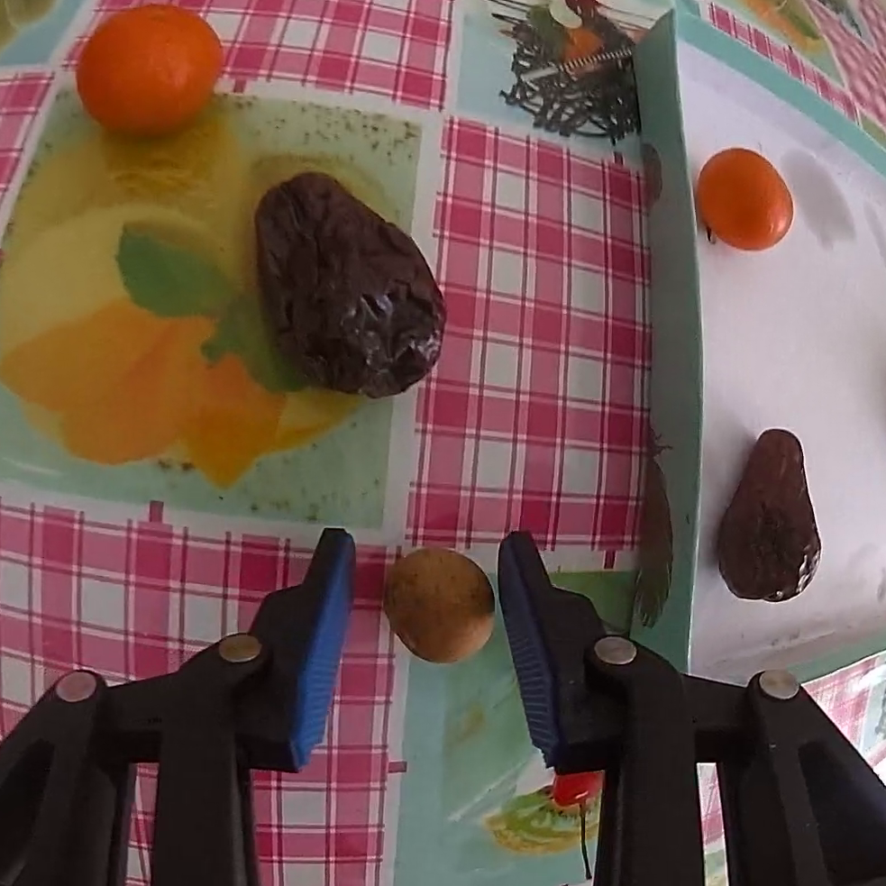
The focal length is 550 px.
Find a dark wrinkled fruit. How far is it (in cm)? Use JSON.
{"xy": [354, 306], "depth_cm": 10.7}
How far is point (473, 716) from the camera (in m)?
0.13
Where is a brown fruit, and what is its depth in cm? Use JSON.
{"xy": [439, 604], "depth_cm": 11.4}
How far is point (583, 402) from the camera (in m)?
0.15
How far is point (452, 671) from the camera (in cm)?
13.3
